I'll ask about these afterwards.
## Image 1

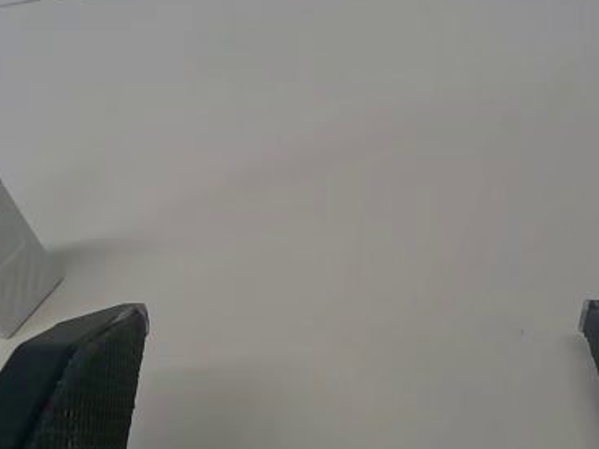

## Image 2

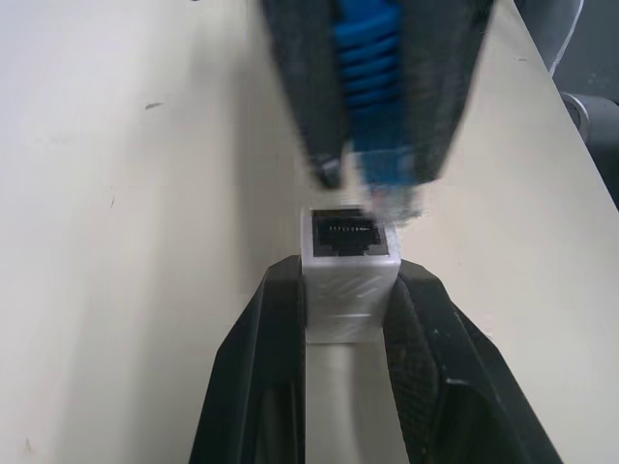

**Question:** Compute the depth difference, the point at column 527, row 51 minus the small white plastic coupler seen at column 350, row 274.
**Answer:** The gap is 11.4 centimetres.

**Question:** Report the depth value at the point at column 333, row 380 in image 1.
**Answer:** Approximately 11.5 centimetres.

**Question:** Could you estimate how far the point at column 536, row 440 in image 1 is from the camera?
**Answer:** About 10.0 centimetres.

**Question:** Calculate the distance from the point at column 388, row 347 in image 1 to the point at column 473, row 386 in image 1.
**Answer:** It's about 1.7 centimetres.

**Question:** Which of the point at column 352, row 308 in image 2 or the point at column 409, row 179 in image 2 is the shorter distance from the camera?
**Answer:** The point at column 409, row 179 in image 2, it seems.

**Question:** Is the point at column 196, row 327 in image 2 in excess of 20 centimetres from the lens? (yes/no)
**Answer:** No

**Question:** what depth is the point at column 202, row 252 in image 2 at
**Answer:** Looks like 12.5 centimetres.

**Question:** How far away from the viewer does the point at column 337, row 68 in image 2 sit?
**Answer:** About 5.7 centimetres from the camera.

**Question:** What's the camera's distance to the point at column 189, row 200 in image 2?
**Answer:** I'd say 13.8 centimetres.

